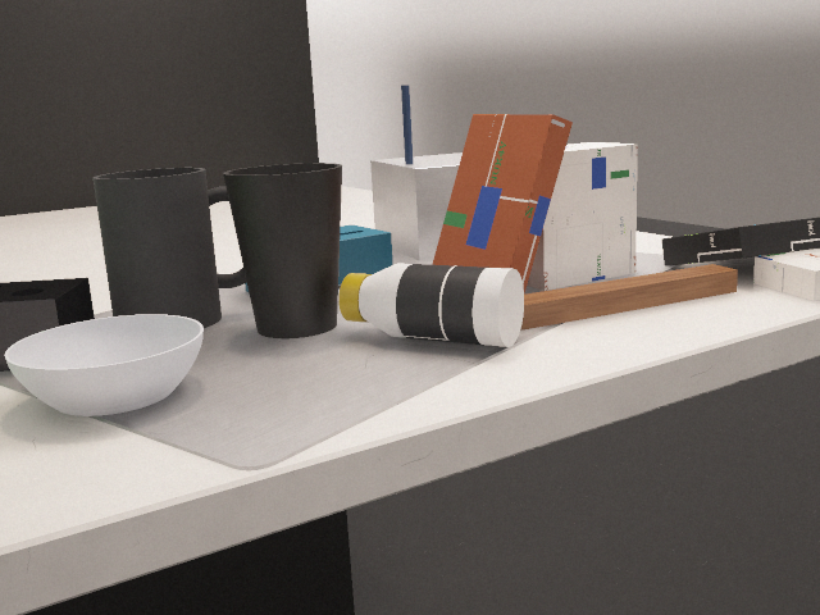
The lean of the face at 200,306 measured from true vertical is 0°.
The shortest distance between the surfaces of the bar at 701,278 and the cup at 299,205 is 10 cm.
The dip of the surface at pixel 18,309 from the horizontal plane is 89°.
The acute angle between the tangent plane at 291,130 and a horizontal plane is 90°.
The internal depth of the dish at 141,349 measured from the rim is 3 cm.
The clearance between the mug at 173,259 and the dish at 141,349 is 6 cm.
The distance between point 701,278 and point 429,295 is 20 cm.
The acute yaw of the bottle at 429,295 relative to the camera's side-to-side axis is 26°.
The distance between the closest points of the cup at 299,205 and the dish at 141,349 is 6 cm.
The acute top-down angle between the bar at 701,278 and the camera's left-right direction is 23°.
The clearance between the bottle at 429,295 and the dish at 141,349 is 9 cm.
